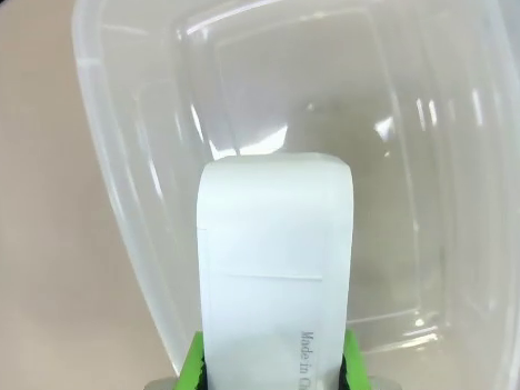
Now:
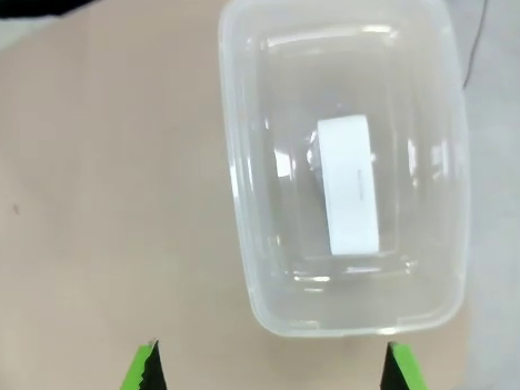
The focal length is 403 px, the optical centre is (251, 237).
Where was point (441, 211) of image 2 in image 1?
[481, 260]
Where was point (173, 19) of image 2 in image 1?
[63, 21]
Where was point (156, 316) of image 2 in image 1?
out of view
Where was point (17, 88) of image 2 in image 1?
out of view
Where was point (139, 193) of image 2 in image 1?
[68, 258]
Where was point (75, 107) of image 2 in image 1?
out of view
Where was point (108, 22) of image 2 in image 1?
out of view
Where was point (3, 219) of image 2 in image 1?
out of view
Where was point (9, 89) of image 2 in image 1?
out of view
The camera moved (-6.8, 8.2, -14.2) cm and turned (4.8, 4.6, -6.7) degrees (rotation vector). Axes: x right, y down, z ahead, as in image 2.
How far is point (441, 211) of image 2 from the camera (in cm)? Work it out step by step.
Match in image 1: (481, 260)
Lens distortion: too large to triangulate
Depth ≈ 39.7 cm
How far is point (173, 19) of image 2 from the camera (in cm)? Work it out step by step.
Match in image 1: (63, 21)
Lens distortion: too large to triangulate
Depth ≈ 42.3 cm
